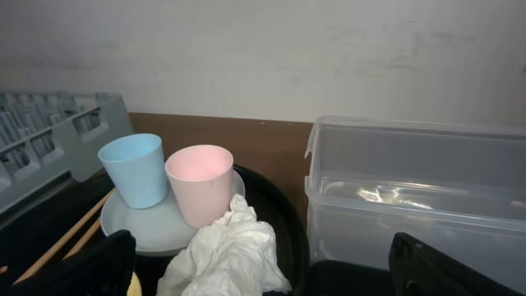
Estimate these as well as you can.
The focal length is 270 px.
gripper needs to avoid the round black tray @ [44, 223] — move left or right?
Right.
Could you check if the blue cup is to the left or right of the round black tray @ [44, 223] in this image?
Right.
In terms of the image's left and right, which way does the round black tray @ [44, 223] go to reach the plate @ [161, 231]?
Right.
Does moving the gripper forward 10cm result in the fingertips passing the round black tray @ [44, 223]?
No.
Using the blue cup as the anchor, which vertical direction in the image is the round black tray @ [44, 223]? Answer up or down.
Down.
Does moving the gripper forward 40cm result in the fingertips passing the blue cup?
Yes.
To be placed on the plate @ [161, 231], does the blue cup have to go down or up in the frame?
Down.
